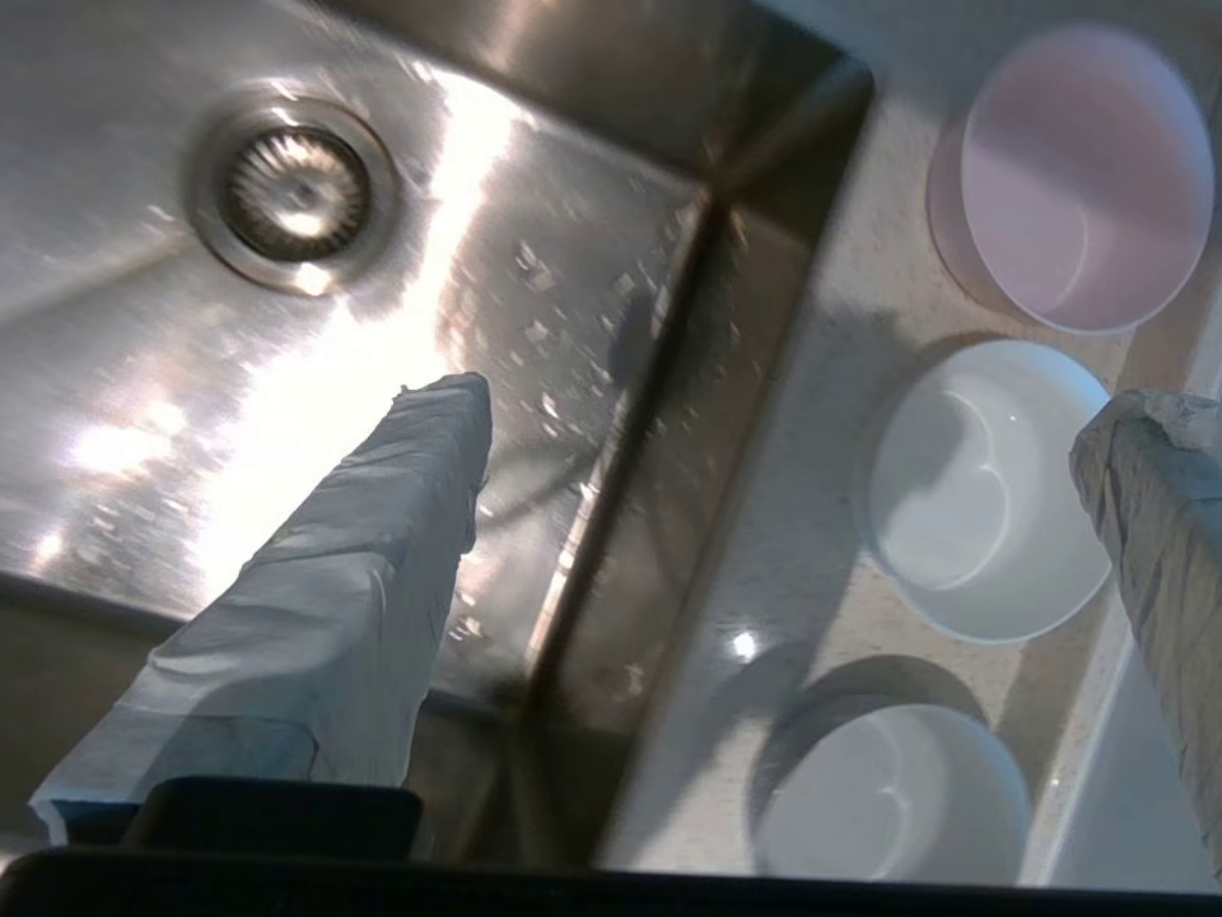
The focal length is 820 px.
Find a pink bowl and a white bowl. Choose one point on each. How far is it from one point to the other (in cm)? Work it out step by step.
Pink bowl: at (1073, 161), depth ~ 36.1 cm
White bowl: at (971, 520), depth ~ 36.8 cm
Offset in the image plane ~ 16.6 cm
Depth offset = 36.8 - 36.1 = 0.7 cm
Distance = sqrt(offset in the image plane**2 + depth offset**2) = sqrt(16.6**2 + 0.7**2) = 16.6 cm
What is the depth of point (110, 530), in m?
0.48
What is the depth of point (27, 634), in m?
0.44
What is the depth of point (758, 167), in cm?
47.4
